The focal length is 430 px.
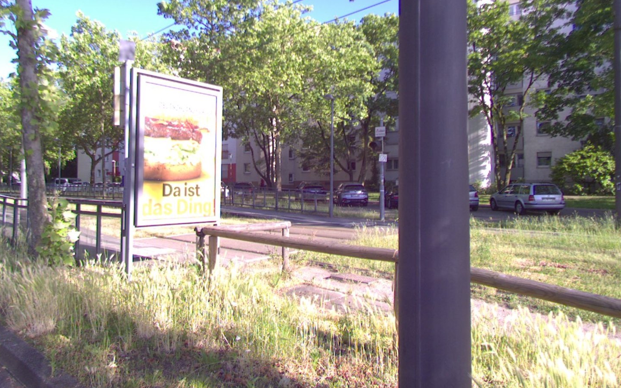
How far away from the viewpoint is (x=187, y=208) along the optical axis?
574cm

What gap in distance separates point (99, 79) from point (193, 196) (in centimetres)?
2558

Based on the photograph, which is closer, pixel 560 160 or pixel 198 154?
pixel 198 154

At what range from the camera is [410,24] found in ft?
6.67

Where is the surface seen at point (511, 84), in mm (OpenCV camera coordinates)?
(14970, -8046, 33037)

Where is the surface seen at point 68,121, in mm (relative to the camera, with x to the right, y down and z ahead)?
(-20384, -5887, 34330)

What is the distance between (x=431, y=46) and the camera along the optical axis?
6.44 ft

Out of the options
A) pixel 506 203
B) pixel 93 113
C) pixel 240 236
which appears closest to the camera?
pixel 240 236

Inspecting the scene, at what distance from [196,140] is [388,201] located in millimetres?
20674

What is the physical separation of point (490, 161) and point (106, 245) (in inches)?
1422

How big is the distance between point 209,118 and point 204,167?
2.29 feet

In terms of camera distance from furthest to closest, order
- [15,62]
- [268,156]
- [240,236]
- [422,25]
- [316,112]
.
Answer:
1. [268,156]
2. [316,112]
3. [240,236]
4. [15,62]
5. [422,25]

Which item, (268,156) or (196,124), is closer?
(196,124)

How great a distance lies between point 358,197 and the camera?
86.3 feet

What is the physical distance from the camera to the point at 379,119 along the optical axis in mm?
41775

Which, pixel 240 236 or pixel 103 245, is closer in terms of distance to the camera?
pixel 103 245

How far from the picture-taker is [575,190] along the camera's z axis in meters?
34.1

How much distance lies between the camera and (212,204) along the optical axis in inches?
240

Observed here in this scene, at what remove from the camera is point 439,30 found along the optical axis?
1.96m

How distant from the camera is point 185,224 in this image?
227 inches

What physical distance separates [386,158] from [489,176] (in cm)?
1148

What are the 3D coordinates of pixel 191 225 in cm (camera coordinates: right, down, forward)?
(-166, 43, 584)

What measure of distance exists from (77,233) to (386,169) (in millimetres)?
43622
